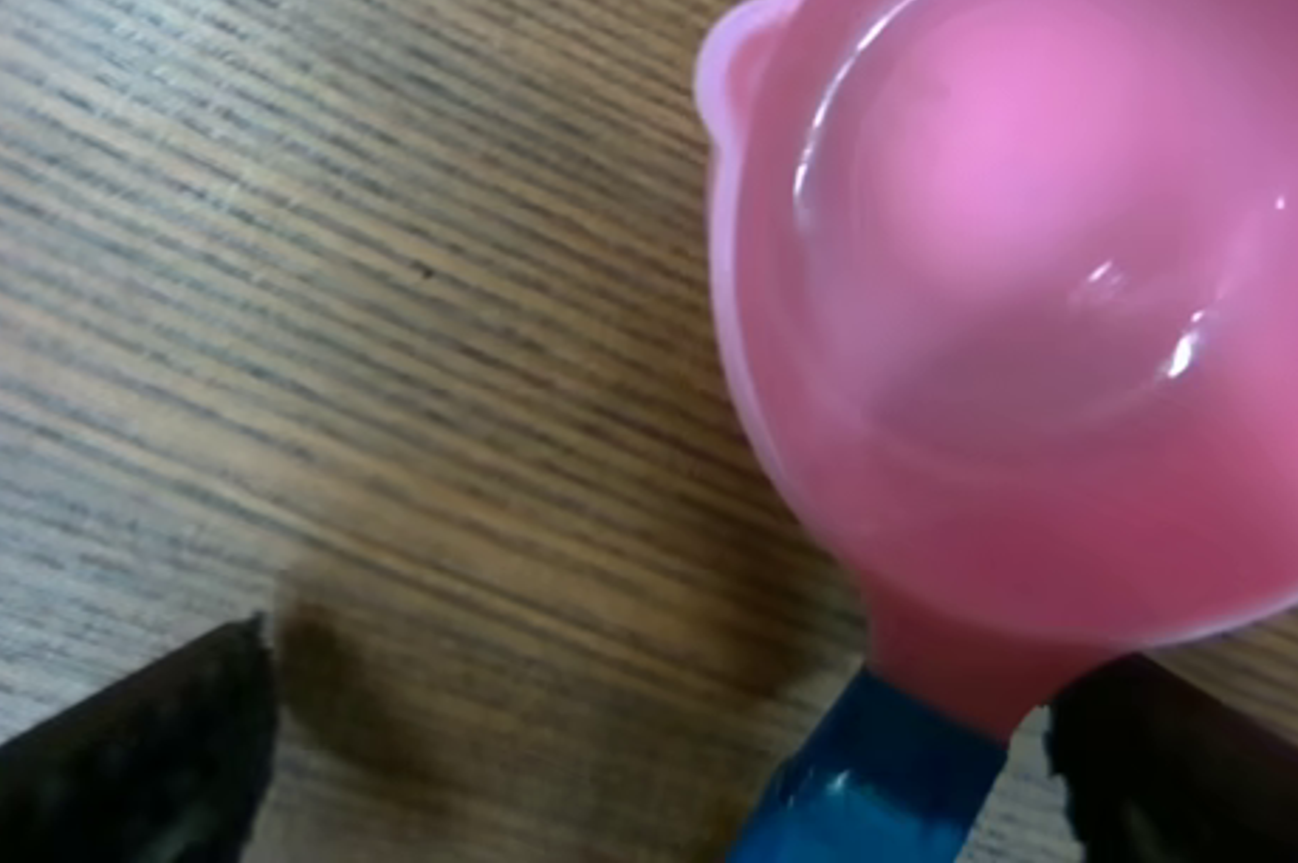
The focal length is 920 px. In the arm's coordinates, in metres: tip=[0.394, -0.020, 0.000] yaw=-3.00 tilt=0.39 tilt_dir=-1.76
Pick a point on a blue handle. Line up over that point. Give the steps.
Blue handle: at (878, 793)
Spot straight below the gripper: (661, 640)
Error right in the picture ≈ 0.016 m
Error up in the picture ≈ -0.002 m
Picture right, in the arm's axes = (cos(yaw), sin(yaw)) = (cos(-3.00), sin(-3.00)) = (-0.990, -0.141)
Picture up, in the arm's axes = (-sin(yaw), cos(yaw)) = (0.141, -0.990)
Move = error right · picture right + error up · picture up = 0.016 · (-0.990, -0.141) + (-0.002) · (0.141, -0.990) = (-0.016, 0.000) m
Goal = tip + move = (0.394, -0.020) + (-0.016, 0.000) = (0.378, -0.020) m
Length of the move = √((-0.016)² + 0.000²) = 0.016 m
Already lined up (within 0.02 m)? 0.016 < 0.02, so yes
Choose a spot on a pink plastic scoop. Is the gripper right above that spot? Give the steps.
Pink plastic scoop: at (1141, 100)
Spot straight below the gripper: (661, 640)
Error right in the picture ≈ 0.045 m
Error up in the picture ≈ 0.059 m
Picture right, in the arm's axes = (cos(yaw), sin(yaw)) = (cos(-3.00), sin(-3.00)) = (-0.990, -0.141)
Picture up, in the arm's axes = (-sin(yaw), cos(yaw)) = (0.141, -0.990)
Move = error right · picture right + error up · picture up = 0.045 · (-0.990, -0.141) + 0.059 · (0.141, -0.990) = (-0.036, -0.065) m
Goal = tip + move = (0.394, -0.020) + (-0.036, -0.065) = (0.358, -0.085) m
Length of the move = √((-0.036)² + (-0.065)²) = 0.074 m
Lined up (within 0.02 m)? 0.074 ≥ 0.02, so no
